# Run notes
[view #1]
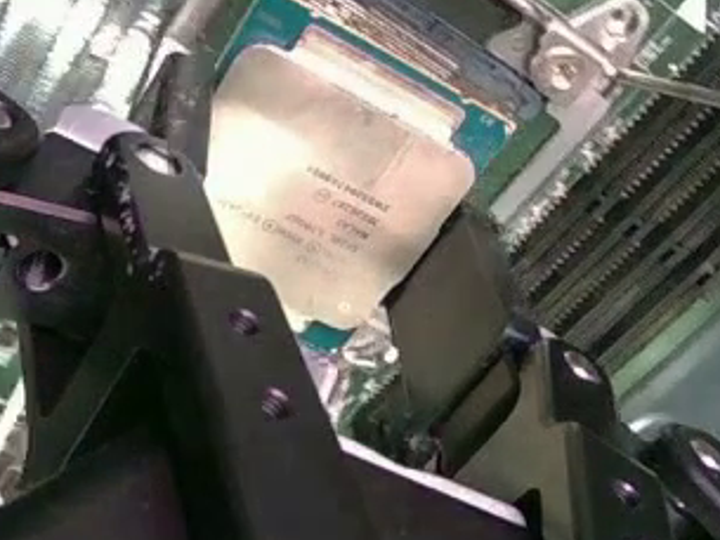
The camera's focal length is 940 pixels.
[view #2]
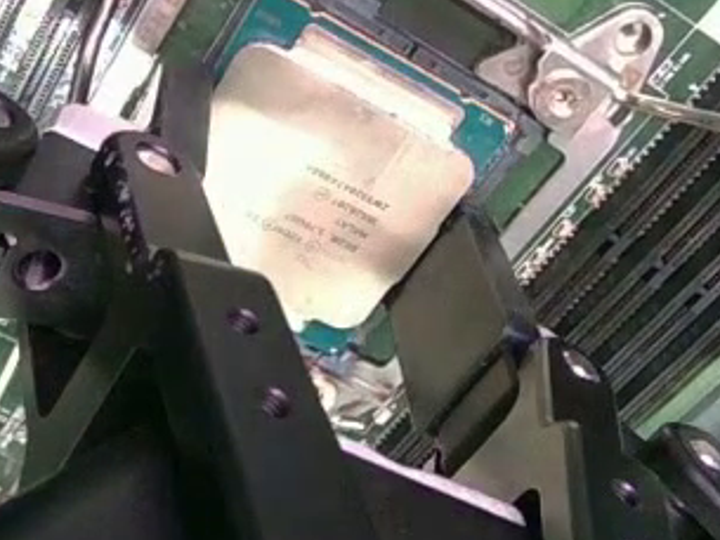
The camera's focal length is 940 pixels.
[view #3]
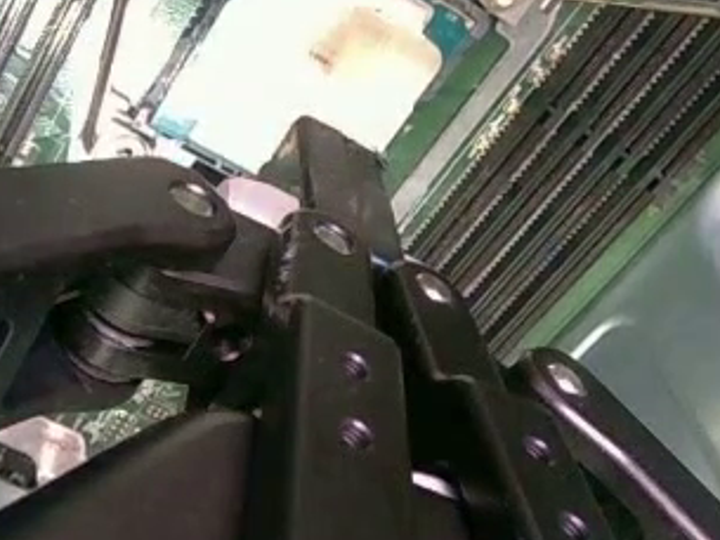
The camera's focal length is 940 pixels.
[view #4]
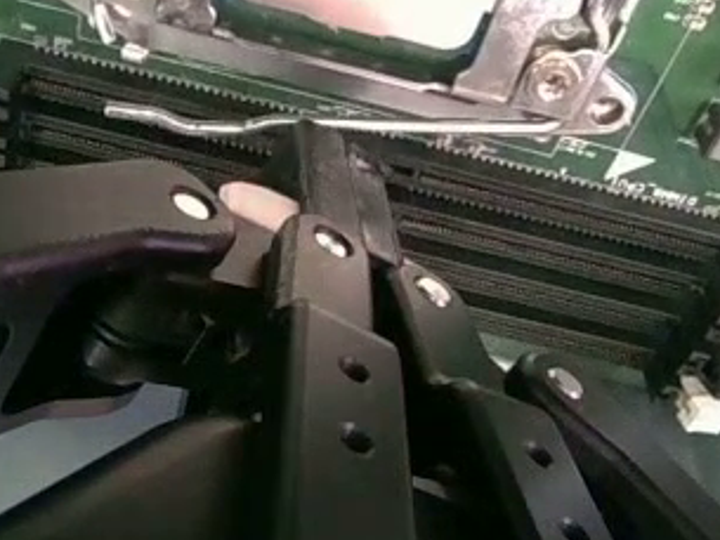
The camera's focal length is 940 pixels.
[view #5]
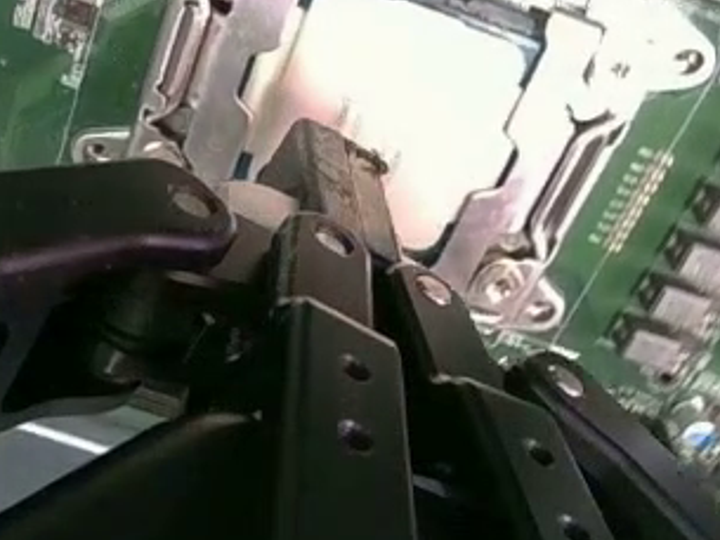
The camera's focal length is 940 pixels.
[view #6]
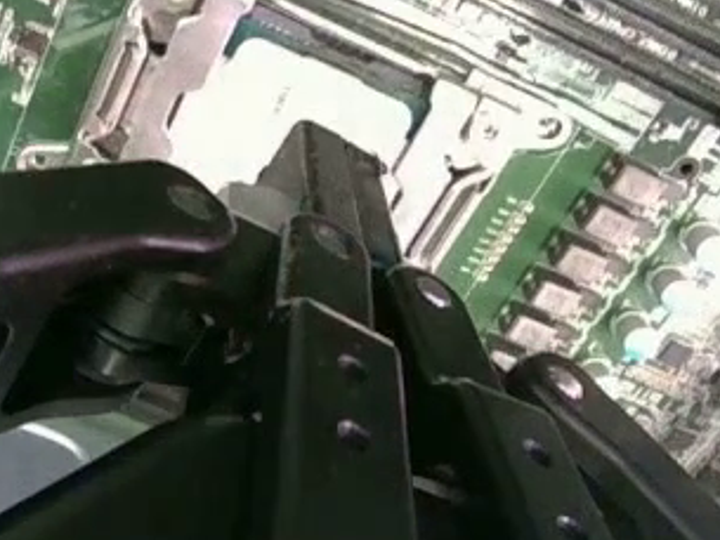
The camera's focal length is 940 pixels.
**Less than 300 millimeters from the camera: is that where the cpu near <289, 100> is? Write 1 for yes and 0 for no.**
1

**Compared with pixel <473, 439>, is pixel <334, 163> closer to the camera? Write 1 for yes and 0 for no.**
0

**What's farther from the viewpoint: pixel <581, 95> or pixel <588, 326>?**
pixel <588, 326>

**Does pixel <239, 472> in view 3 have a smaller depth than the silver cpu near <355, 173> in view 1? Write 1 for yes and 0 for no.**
1

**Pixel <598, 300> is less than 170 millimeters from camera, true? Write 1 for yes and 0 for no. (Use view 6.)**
0

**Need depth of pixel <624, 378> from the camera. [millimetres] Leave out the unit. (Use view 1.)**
215

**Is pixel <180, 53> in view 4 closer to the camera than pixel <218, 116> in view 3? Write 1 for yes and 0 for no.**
1

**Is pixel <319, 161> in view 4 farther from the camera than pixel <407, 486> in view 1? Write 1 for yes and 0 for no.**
1

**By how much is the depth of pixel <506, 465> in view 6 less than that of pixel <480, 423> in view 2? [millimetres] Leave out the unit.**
33

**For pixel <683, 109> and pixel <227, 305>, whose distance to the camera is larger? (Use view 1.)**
pixel <683, 109>

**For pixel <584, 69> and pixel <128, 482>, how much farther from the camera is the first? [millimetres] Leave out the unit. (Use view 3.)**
124

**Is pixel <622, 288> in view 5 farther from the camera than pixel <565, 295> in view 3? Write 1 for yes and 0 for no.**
0

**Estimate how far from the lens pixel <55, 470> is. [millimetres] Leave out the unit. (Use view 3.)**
253

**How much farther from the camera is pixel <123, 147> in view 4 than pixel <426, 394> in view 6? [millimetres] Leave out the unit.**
64

